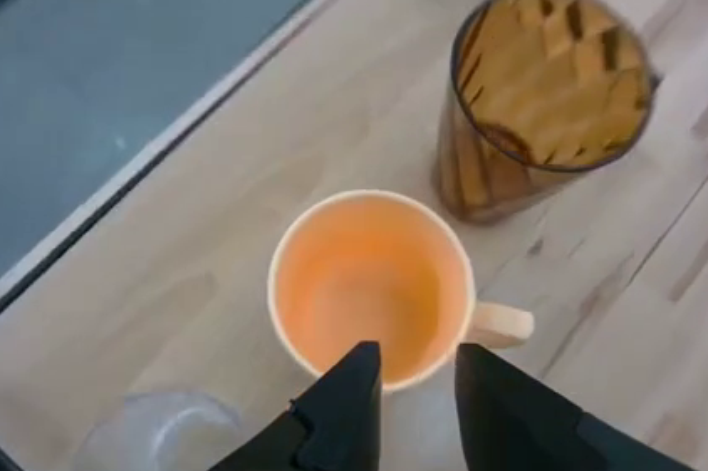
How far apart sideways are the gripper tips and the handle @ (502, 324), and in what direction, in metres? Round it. 0.05 metres right
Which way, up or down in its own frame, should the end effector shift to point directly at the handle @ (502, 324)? down
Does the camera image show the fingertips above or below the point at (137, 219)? below
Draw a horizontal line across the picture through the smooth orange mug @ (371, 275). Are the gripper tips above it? no
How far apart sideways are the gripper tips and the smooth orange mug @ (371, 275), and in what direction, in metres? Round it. 0.01 metres left
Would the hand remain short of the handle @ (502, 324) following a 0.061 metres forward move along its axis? yes
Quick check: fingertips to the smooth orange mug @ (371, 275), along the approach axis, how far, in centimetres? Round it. 15 centimetres
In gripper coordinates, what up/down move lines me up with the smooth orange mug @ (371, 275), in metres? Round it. 0.04 metres down
